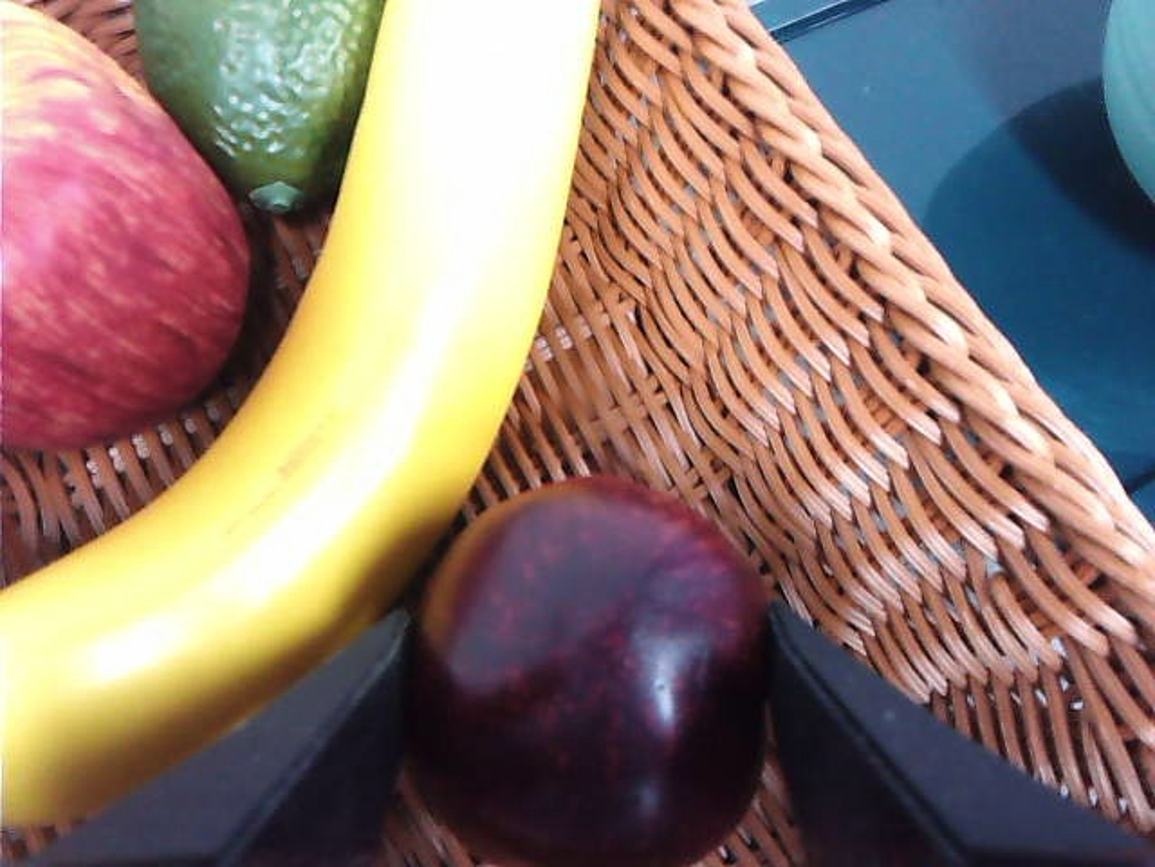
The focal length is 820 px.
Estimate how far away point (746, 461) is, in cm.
17.2
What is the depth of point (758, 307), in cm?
15.7
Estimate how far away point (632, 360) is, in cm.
18.5
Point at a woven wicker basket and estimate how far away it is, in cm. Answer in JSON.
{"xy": [867, 416], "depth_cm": 14.3}
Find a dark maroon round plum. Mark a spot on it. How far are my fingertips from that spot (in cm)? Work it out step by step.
Where the fingertips would meet: at (597, 631), depth ≈ 12.3 cm
Dark maroon round plum: at (587, 678), depth ≈ 9.8 cm
Ahead = object depth − fingertip depth = 9.8 − 12.3 = -2.5 cm
Right of the fingertips ≈ -0.1 cm
Down from the fingertips ≈ -0.1 cm
Total distance = √(ahead² + right² + down²) = √((-2.5)² + (-0.1)² + (-0.1)²) = 2.5 cm
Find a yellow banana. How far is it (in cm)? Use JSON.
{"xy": [363, 400], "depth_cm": 12.9}
